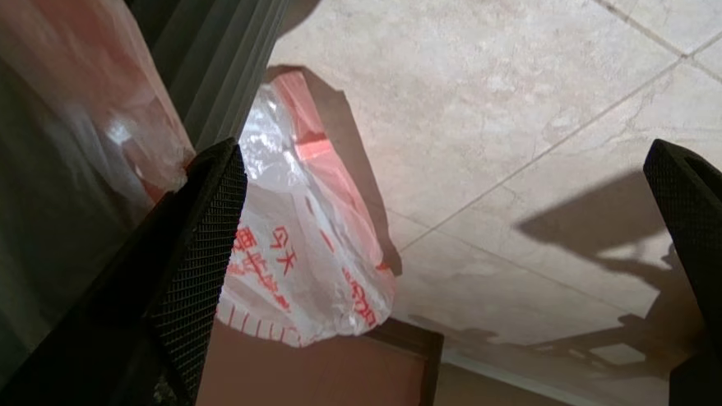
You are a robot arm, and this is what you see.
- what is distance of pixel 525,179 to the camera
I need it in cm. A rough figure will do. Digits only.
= 45
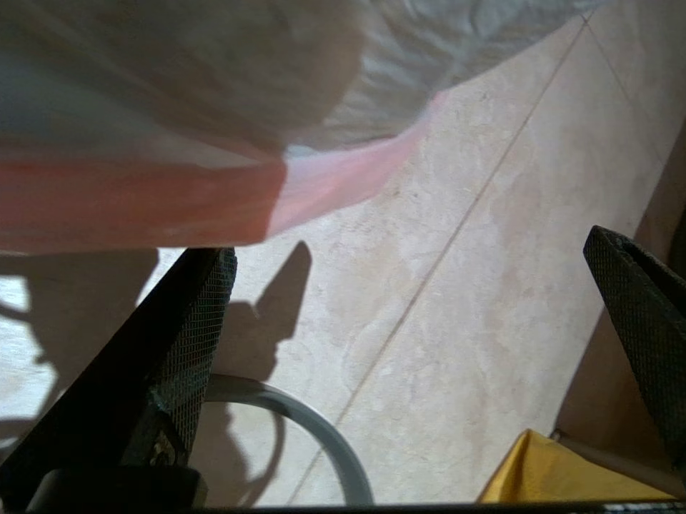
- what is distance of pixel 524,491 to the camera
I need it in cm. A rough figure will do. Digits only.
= 38
